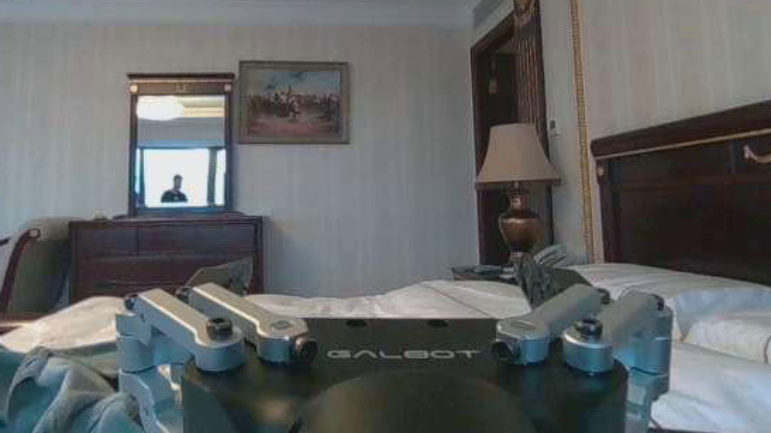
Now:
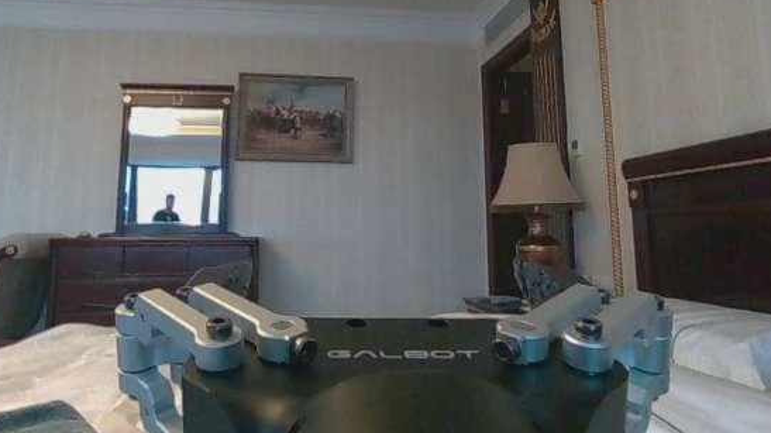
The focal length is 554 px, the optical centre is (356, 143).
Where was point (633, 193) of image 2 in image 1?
[600, 170]
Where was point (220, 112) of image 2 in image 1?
[222, 98]
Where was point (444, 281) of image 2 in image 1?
[438, 252]
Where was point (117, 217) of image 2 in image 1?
[129, 200]
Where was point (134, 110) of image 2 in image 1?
[141, 99]
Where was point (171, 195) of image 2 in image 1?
[178, 175]
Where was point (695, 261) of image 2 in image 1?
[651, 231]
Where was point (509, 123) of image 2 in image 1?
[497, 102]
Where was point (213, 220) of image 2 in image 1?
[219, 200]
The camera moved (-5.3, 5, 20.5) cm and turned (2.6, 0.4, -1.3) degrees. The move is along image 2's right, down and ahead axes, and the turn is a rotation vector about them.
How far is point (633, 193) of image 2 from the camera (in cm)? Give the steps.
Same point in image 1: (600, 170)
Lens distortion: small
Corrected for the turn = (600, 170) rotated by (-2.6, -0.4, 1.3) degrees = (595, 201)
Parallax in x = 595 - 633 = -38 px
Pixels from centre = 595 - 356 = 239 px
Depth = (focal length * move right - pixels from centre * move ahead) / parallax = (554 * (-5.3) - 239 * 20.5) / (-38) = (-2936.2 - 4899.5) / (-38) = -7835.7 / (-38) = 206.2 cm
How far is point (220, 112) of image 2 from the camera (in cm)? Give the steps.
Same point in image 1: (222, 98)
Lens distortion: small
Corrected for the turn = (222, 98) rotated by (-2.6, -0.4, 1.3) degrees = (219, 120)
Parallax in y = 120 - 112 = 8 px, too small to triangulate
Estimated depth ~ 371.2 cm
